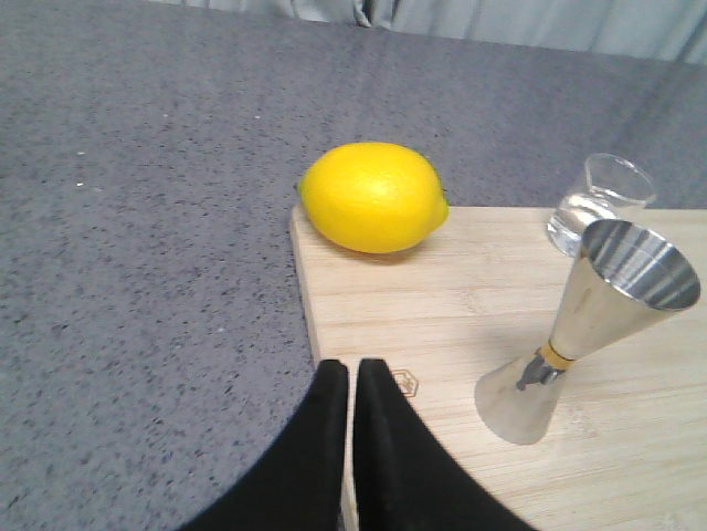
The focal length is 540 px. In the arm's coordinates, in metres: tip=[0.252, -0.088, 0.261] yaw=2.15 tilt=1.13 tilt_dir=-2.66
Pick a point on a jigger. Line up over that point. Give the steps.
Jigger: pixel (573, 332)
Spot straight below the gripper: below the picture
Gap right in the picture: about 0.107 m
Gap up in the picture: about 0.072 m
Picture right, in the arm's axes = (cos(yaw), sin(yaw)) = (cos(2.15), sin(2.15)) = (-0.547, 0.837)
Picture up, in the arm's axes = (-sin(yaw), cos(yaw)) = (-0.837, -0.547)
Move = gap right * picture right + gap up * picture up = 0.107 * (-0.547, 0.837) + 0.072 * (-0.837, -0.547) = (-0.119, 0.050) m
New position = tip + move = (0.252, -0.088) + (-0.119, 0.050) = (0.133, -0.038) m
Length of the move = sqrt((-0.119)^2 + 0.050^2) = 0.129 m
Lined up before moving (within 0.02 m)? 0.129 >= 0.02, so no
